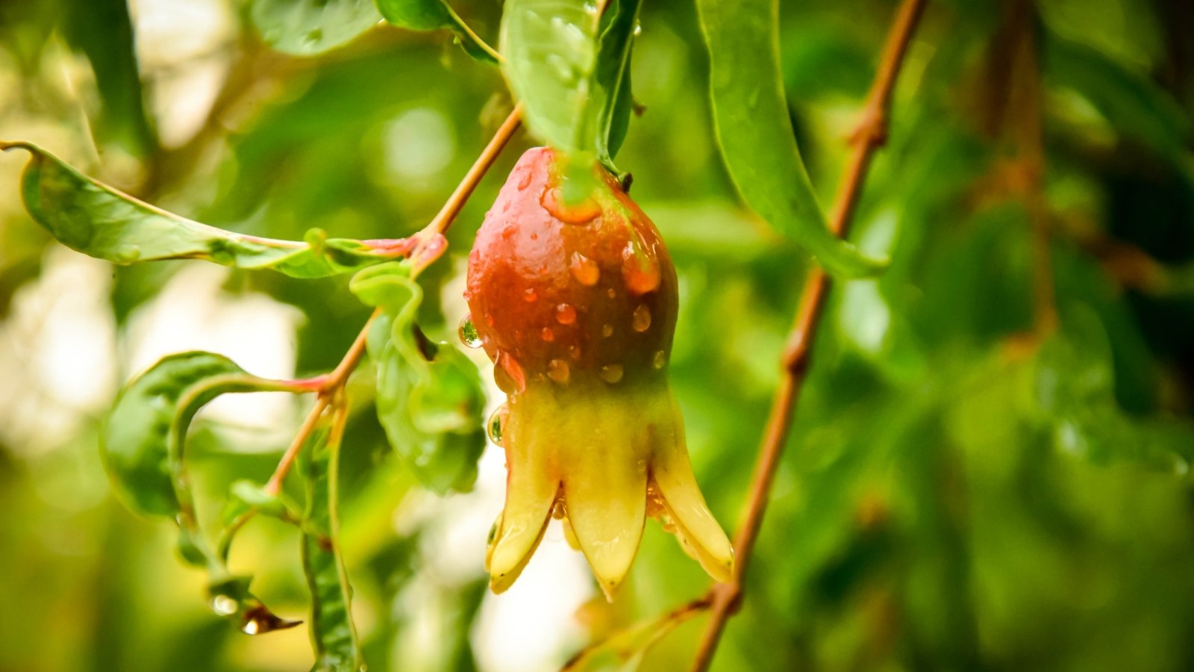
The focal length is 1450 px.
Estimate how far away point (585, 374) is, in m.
0.148
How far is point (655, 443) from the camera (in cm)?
15.0
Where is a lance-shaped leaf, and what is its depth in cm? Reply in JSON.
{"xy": [163, 464], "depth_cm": 14.3}
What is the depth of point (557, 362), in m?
0.147
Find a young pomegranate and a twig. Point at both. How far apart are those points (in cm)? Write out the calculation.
Young pomegranate: pixel (582, 377), depth ≈ 14.8 cm
Twig: pixel (427, 258), depth ≈ 14.7 cm
Difference in the image plane ≈ 2.0 cm
Depth difference = 14.8 − 14.7 = 0.1 cm
Total distance = √(difference in the image plane² + depth difference²) = √(2.0² + 0.1²) = 2.0 cm
